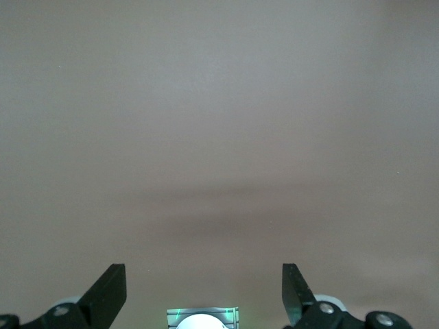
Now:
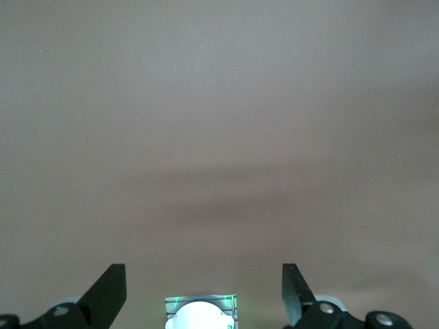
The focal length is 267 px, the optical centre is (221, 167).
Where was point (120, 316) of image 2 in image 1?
[121, 328]
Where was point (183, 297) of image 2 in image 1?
[185, 309]
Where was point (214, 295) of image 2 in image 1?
[216, 308]
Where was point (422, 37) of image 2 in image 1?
[418, 59]
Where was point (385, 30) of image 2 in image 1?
[382, 52]
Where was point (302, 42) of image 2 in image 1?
[304, 61]
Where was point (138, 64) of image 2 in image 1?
[148, 80]
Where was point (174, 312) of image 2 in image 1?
[176, 325]
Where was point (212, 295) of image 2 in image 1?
[214, 308]
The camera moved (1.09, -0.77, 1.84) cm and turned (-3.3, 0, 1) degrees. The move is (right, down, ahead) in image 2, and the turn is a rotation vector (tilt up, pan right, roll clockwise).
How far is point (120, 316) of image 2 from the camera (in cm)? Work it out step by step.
In image 1: (121, 328)
Lens distortion: small
Corrected for the turn = (121, 328) rotated by (3.3, 0, -1) degrees = (127, 309)
Disparity in x = 127 − 120 = 7 px, too small to triangulate
Depth by eye ≈ 72.5 cm
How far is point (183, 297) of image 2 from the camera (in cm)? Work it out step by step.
In image 1: (185, 309)
Lens distortion: small
Corrected for the turn = (185, 309) rotated by (3.3, 0, -1) degrees = (188, 290)
Disparity in y = 290 − 297 = -7 px, too small to triangulate
Depth by eye ≈ 71.4 cm
